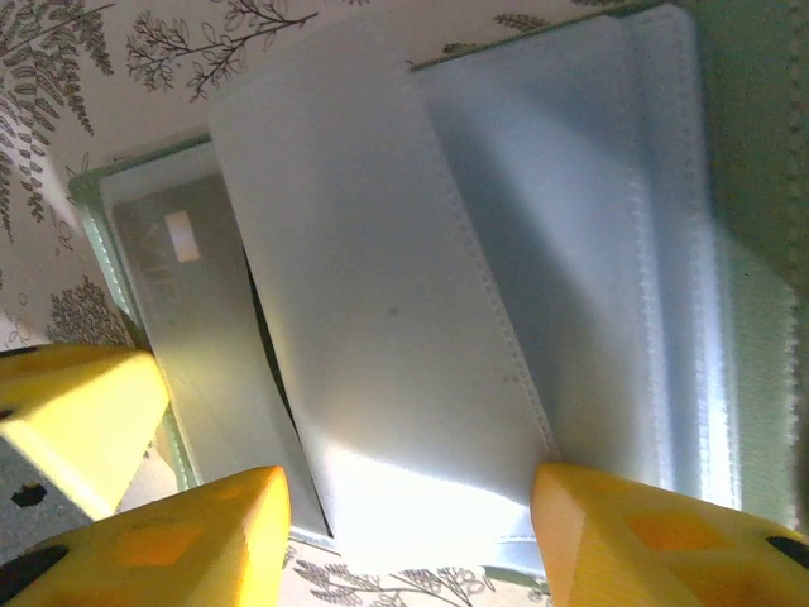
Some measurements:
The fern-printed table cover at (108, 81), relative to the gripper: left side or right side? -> Left
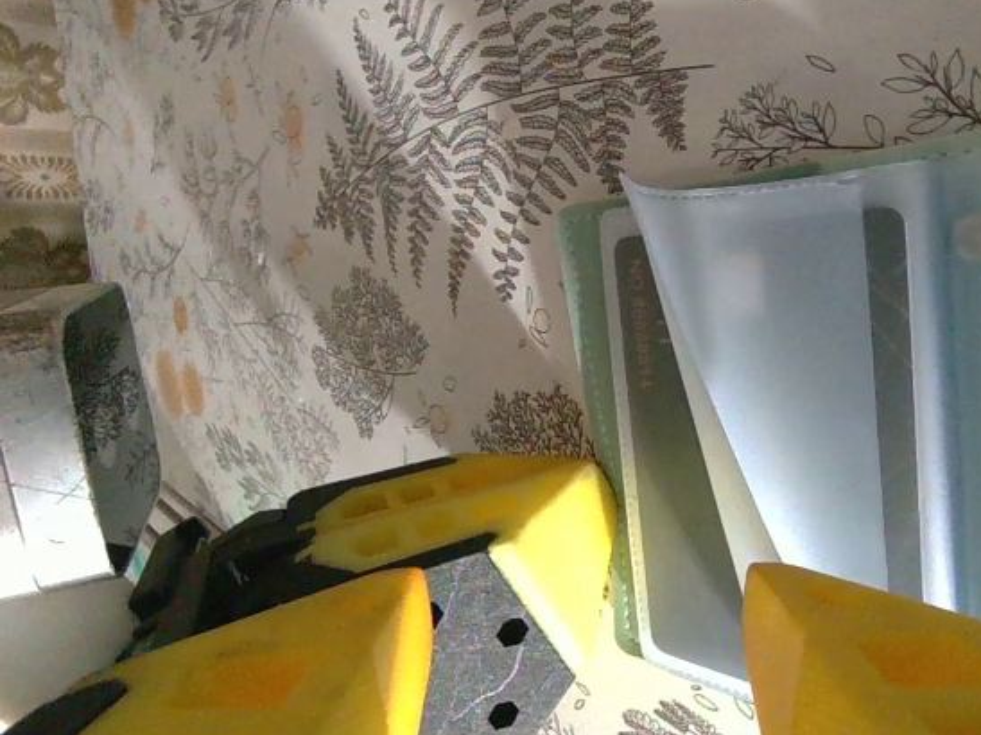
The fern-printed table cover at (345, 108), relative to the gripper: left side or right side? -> Left
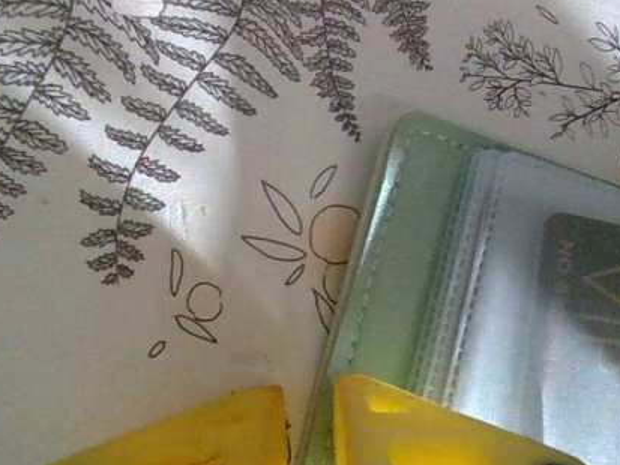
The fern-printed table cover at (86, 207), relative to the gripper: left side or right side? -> Left
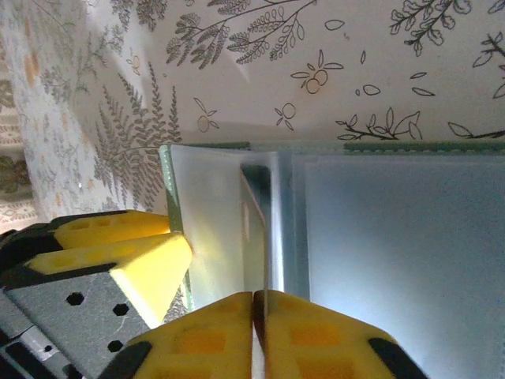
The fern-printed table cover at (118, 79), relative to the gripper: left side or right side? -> Left
